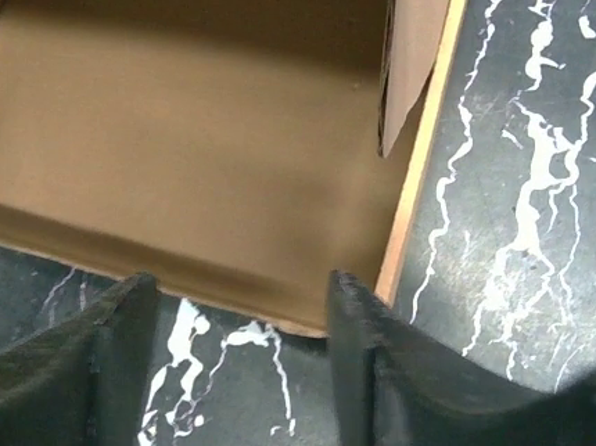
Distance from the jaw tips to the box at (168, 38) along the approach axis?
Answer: 197 mm
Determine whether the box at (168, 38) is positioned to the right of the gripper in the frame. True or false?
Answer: false
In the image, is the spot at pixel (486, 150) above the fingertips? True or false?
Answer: true
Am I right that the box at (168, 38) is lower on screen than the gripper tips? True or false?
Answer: false
